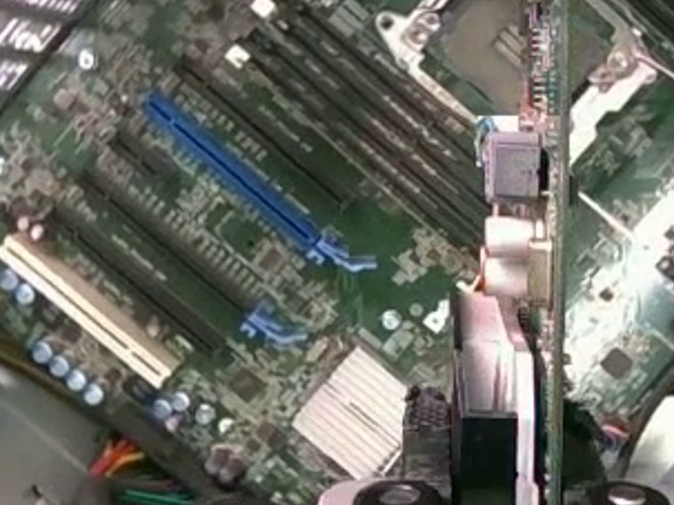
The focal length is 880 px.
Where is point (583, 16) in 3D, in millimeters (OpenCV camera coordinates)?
(101, -97, 344)

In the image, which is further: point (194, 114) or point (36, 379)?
point (36, 379)

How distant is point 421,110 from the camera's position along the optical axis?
0.357m

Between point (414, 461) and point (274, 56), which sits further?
point (274, 56)

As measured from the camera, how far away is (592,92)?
34.5 centimetres

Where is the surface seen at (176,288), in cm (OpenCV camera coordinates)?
(-6.6, 1.4, 38.3)

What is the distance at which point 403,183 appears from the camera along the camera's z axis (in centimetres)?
36.5

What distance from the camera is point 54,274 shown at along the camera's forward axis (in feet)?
1.224

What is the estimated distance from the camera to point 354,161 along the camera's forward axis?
344mm

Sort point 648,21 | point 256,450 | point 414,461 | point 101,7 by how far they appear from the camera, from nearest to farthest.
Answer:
point 414,461
point 648,21
point 101,7
point 256,450

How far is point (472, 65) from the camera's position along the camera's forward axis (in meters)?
0.352

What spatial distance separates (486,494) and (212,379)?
0.277 meters

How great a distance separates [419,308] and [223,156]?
0.102m

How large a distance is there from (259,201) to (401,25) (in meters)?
0.092

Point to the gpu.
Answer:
(528, 38)

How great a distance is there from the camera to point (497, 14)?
1.138ft

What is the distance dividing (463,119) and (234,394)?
0.498 ft

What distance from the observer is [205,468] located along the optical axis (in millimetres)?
385
